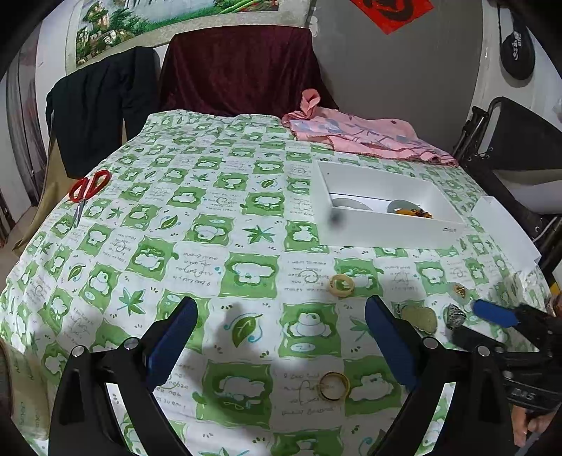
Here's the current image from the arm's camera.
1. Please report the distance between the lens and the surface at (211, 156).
32.4 cm
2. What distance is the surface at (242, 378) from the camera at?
11.4 cm
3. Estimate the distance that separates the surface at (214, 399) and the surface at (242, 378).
2.4 cm
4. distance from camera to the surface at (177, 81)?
44.5 cm
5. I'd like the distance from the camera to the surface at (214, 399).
10.0 cm
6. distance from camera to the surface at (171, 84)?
44.8 cm
